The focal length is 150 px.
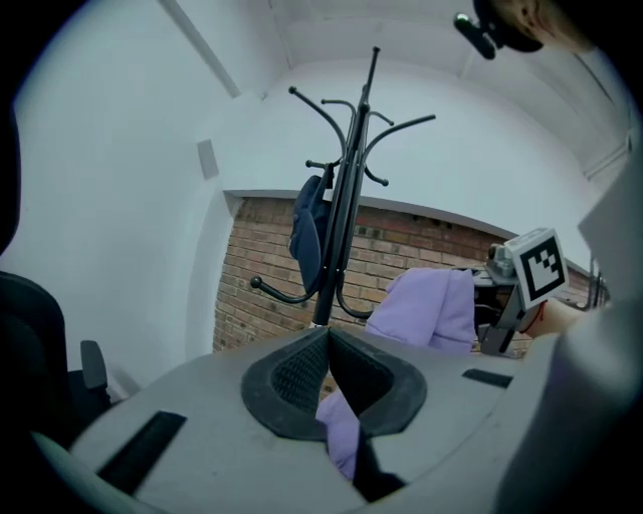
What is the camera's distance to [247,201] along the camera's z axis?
2.877ft

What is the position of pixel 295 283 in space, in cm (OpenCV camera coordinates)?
(-13.4, 13.6, 73.0)

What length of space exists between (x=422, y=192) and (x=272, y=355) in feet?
2.307

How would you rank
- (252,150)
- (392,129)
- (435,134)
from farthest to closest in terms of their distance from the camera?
(252,150)
(435,134)
(392,129)

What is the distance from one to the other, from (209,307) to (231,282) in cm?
22.7

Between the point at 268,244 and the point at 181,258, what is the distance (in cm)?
51.4

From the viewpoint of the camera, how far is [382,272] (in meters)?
0.656

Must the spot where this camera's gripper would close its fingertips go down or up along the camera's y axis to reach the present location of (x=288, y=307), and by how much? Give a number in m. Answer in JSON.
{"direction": "down", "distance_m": 0.203}

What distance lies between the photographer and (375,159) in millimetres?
591

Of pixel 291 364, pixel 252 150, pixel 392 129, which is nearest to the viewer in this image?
pixel 291 364

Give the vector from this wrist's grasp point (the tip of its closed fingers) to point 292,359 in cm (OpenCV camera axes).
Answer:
(-2.4, 0.1, -4.1)

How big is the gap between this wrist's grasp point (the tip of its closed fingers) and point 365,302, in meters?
0.591

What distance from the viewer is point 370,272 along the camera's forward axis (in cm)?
66.7

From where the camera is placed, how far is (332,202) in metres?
0.294

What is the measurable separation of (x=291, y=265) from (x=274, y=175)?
46.0cm

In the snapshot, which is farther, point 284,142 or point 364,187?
point 284,142

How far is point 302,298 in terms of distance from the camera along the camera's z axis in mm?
268

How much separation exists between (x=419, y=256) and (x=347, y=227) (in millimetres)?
526

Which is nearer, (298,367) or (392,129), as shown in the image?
(298,367)

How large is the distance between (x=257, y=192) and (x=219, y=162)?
323 mm

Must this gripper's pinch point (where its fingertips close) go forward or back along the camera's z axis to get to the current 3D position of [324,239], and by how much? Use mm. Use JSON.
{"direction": "forward", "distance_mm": 180}

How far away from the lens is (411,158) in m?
0.556

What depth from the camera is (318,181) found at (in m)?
0.330

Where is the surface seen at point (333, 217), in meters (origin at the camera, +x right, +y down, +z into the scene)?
(0.019, -0.075, 0.288)

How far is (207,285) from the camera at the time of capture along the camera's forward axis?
2.508 ft

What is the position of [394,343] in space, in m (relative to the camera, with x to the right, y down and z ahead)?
(0.042, 0.052, 0.077)

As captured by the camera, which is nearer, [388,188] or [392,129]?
[392,129]
